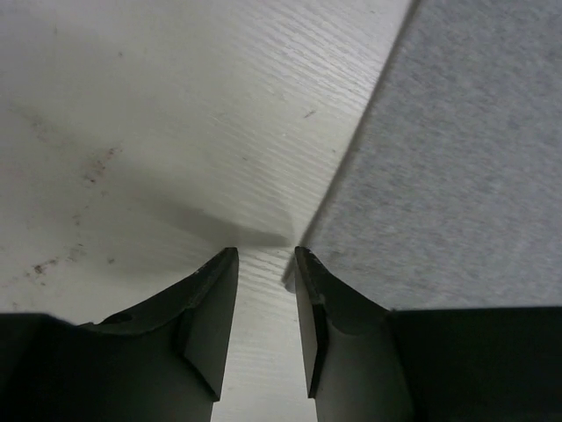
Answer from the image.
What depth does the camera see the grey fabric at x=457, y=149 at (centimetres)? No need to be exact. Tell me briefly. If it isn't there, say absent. Estimated at 16 cm.
